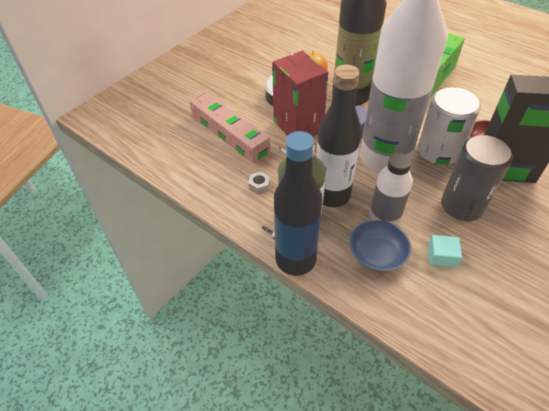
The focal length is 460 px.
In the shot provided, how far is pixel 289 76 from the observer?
740mm

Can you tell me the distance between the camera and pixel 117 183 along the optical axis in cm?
110.5

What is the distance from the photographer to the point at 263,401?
4.483ft

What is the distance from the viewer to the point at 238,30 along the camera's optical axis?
1077mm

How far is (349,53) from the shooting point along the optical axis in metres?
0.811

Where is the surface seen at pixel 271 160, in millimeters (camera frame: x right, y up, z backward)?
(-6, 78, -803)

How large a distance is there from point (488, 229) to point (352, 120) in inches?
11.00

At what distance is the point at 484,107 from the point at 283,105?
1.286 ft

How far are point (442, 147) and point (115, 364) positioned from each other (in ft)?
3.918

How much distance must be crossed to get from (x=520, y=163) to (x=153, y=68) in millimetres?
733

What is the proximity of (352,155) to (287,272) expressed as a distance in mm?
189

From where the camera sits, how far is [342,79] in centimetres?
56.8

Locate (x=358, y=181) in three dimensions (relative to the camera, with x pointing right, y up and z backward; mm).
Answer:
(140, 40, -769)

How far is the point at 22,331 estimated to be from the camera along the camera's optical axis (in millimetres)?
1517

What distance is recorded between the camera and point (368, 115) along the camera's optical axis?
0.727 meters

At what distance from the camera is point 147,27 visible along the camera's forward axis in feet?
3.134

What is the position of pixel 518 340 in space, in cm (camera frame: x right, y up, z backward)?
(30.9, -17.1, -59.1)

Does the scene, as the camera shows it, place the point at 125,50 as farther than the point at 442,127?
Yes

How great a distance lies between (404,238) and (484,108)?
376 mm
